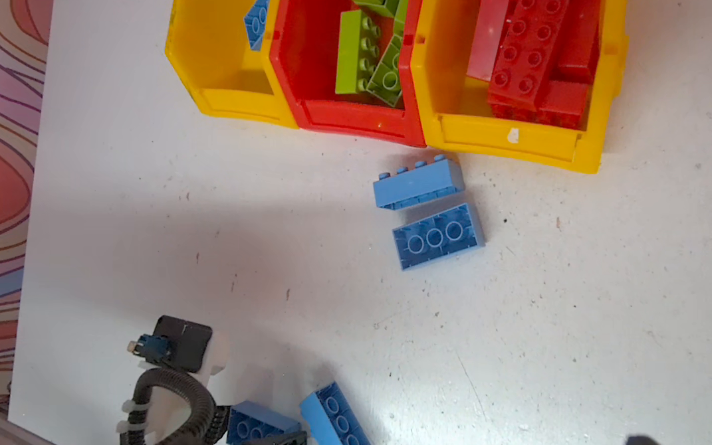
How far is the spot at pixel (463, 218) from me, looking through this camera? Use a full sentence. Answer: The spot at pixel (463, 218) is at a depth of 32.7 centimetres.
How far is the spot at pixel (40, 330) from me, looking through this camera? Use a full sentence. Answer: The spot at pixel (40, 330) is at a depth of 63.4 centimetres.
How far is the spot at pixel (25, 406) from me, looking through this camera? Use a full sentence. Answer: The spot at pixel (25, 406) is at a depth of 64.2 centimetres.
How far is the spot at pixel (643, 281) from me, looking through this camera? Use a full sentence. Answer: The spot at pixel (643, 281) is at a depth of 27.4 centimetres.
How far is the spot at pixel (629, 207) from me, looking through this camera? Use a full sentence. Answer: The spot at pixel (629, 207) is at a depth of 28.0 centimetres.
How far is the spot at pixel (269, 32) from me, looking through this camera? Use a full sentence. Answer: The spot at pixel (269, 32) is at a depth of 34.7 centimetres.
